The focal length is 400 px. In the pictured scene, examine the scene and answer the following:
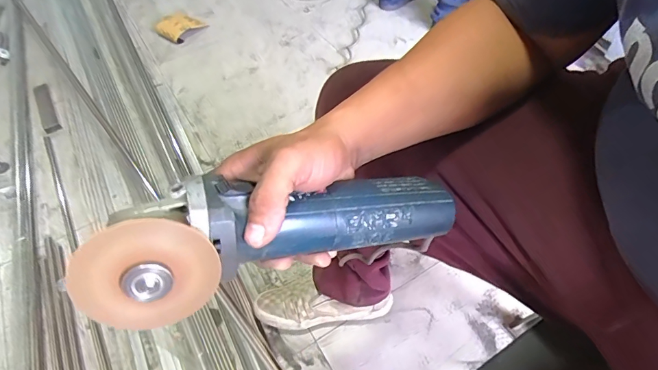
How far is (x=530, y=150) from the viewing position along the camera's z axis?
40.2cm

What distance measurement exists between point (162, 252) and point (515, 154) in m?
0.34

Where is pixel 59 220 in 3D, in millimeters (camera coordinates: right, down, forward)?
(-747, 100, 1111)

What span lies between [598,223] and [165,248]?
36.1 centimetres

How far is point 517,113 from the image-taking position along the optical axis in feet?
1.35

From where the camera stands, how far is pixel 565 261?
0.36 metres

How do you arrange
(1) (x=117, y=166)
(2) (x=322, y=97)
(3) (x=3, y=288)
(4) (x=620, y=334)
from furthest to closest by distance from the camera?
(1) (x=117, y=166) > (3) (x=3, y=288) > (2) (x=322, y=97) > (4) (x=620, y=334)

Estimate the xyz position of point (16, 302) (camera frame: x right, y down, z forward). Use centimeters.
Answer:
(-73.7, 27.8, 94.7)

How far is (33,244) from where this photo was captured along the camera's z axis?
1041 mm

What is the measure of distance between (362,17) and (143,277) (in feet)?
4.89

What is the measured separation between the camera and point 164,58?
1.53 meters

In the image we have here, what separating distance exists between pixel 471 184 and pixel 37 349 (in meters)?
0.99

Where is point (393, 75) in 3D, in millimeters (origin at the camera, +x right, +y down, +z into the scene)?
(60, -102, 373)

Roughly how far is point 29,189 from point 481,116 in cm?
127.7

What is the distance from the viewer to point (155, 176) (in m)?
1.15

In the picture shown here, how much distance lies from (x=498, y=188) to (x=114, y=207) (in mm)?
1053

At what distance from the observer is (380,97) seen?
0.35 m

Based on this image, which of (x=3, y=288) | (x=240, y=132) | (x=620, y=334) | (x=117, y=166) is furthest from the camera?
(x=240, y=132)

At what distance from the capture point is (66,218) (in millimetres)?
1107

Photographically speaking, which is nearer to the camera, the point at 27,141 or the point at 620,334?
the point at 620,334

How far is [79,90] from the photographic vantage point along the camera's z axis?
53.22 inches

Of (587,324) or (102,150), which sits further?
(102,150)
